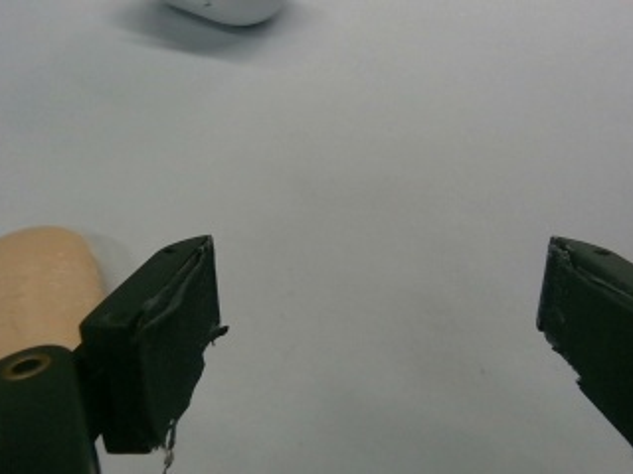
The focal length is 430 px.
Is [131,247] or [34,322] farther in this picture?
[131,247]

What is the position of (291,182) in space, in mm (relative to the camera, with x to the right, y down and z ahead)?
(-13, -29, 227)

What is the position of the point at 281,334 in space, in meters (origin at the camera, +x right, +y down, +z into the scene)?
(-0.014, 0.041, 0.180)

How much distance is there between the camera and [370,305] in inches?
7.29

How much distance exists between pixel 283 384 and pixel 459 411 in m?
0.068

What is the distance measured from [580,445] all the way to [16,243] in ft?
0.766

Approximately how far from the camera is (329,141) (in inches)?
9.61

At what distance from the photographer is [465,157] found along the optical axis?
0.231 meters

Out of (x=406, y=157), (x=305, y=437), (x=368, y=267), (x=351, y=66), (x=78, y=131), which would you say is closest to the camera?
(x=305, y=437)

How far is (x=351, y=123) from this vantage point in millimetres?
252

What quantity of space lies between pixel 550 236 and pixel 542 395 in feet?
0.255

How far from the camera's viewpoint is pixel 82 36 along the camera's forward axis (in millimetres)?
320

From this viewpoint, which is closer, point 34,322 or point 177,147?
point 34,322

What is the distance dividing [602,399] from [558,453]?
96mm

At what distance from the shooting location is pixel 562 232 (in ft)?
0.656

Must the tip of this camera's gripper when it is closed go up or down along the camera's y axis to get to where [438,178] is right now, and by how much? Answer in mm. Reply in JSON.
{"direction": "up", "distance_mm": 37}

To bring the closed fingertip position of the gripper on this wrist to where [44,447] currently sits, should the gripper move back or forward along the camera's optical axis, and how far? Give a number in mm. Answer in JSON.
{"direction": "back", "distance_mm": 61}

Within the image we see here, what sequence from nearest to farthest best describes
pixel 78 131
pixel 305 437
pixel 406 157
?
pixel 305 437 < pixel 406 157 < pixel 78 131

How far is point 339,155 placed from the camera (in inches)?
9.35

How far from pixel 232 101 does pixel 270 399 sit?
7.15 inches

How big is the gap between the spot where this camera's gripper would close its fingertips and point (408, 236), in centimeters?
9.7

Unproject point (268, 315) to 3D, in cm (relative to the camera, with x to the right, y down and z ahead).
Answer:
(-2.0, 3.3, 18.5)

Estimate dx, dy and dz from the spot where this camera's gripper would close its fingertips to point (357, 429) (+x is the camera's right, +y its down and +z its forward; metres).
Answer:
(0.000, 0.064, 0.045)

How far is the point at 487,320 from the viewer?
177mm

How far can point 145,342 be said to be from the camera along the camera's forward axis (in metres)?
0.067

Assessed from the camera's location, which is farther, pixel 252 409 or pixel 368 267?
pixel 368 267

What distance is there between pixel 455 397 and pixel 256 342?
82 millimetres
